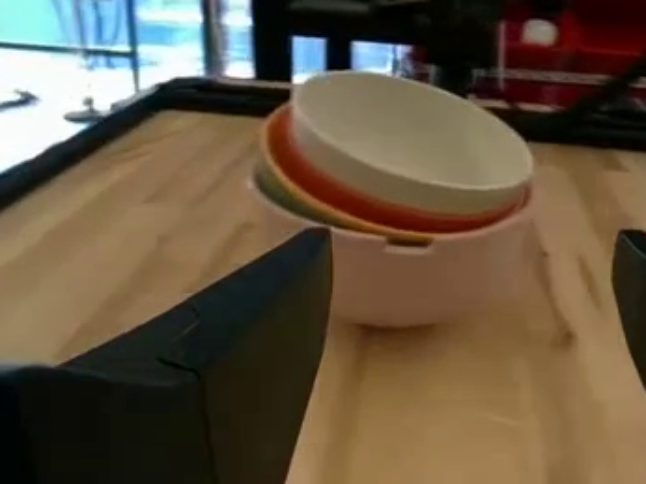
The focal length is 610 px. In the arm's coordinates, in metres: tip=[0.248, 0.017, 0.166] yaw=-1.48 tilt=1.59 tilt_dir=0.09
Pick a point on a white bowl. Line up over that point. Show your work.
White bowl: pixel (406, 142)
Going straight down, the gripper lands: below the image
Offset right in the image ≈ -0.012 m
Offset up in the image ≈ 0.298 m
Image right, in the arm's axes = (cos(yaw), sin(yaw)) = (cos(-1.48), sin(-1.48)) = (0.091, -0.996)
Image up, in the arm's axes = (-sin(yaw), cos(yaw)) = (0.996, 0.091)
Move = offset right * image right + offset up * image up = -0.012 * (0.091, -0.996) + 0.298 * (0.996, 0.091) = (0.296, 0.039) m
Target = tip + move = (0.248, 0.017) + (0.296, 0.039) = (0.544, 0.056) m
Distance to move = sqrt(0.296^2 + 0.039^2) = 0.299 m
Lined up already (within 0.02 m)? 0.299 >= 0.02, so no
